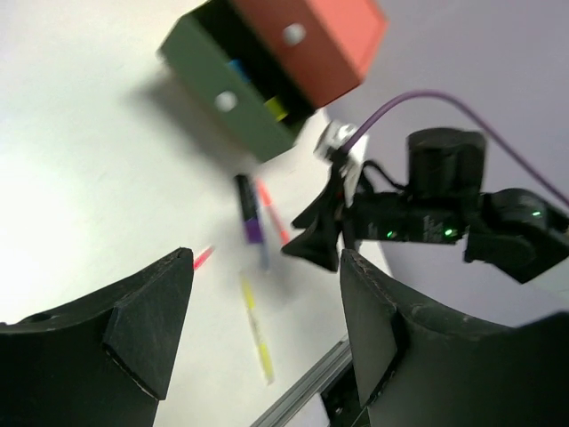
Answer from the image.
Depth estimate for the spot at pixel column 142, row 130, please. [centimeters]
In this image, the depth of the spot at pixel column 142, row 130 is roughly 44.3 centimeters.

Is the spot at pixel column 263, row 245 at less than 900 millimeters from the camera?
yes

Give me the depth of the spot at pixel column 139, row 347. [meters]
Seen from the camera, the spot at pixel column 139, row 347 lies at a depth of 0.094 meters.

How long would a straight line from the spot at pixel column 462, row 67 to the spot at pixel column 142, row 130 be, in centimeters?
The distance separating the spot at pixel column 462, row 67 and the spot at pixel column 142, row 130 is roughly 57.1 centimeters.

